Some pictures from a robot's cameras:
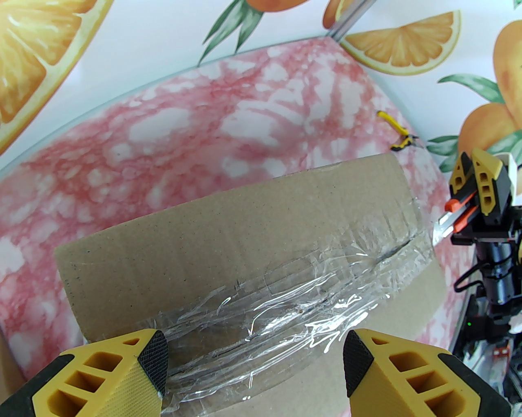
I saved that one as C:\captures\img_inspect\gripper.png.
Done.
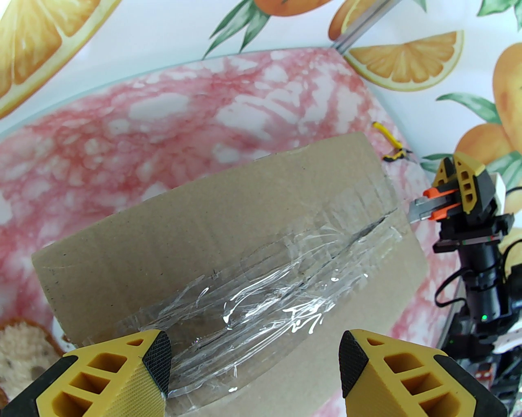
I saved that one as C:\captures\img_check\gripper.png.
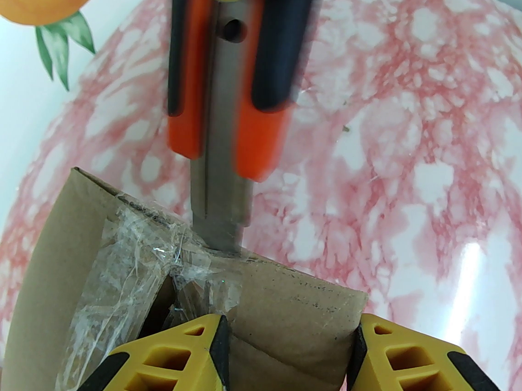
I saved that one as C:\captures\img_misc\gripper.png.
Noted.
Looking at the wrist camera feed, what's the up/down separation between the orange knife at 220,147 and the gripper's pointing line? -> up 5.5 cm
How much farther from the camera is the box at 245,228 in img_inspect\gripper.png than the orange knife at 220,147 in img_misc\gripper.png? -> 5.3 cm
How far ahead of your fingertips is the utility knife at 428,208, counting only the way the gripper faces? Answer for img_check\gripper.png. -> 11.7 cm
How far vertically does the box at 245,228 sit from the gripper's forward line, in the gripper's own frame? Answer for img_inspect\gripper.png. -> up 1.7 cm
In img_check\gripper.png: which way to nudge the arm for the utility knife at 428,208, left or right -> right
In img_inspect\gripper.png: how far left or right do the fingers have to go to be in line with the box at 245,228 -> right 0.3 cm
